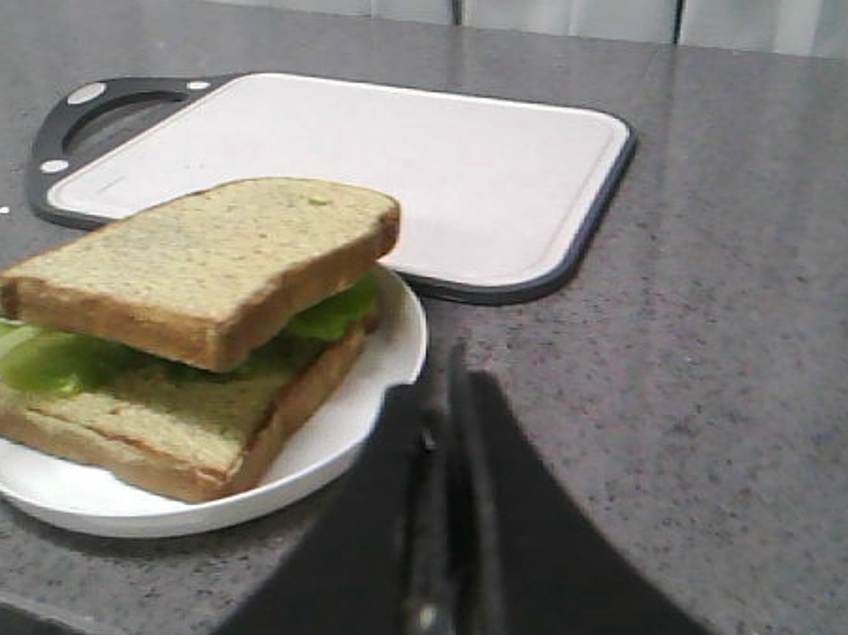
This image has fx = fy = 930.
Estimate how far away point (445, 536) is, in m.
0.097
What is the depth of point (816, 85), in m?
0.687
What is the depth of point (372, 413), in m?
0.355
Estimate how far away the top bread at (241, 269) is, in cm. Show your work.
Physical size ≈ 13.7 cm
Edges: (72, 333), (400, 209)
Apparent size = sqrt((400 - 72)^2 + (333 - 209)^2) = 351 px
Depth = focal length * physical size / apparent size = 930 * 13.7 / 351 = 36.3 cm
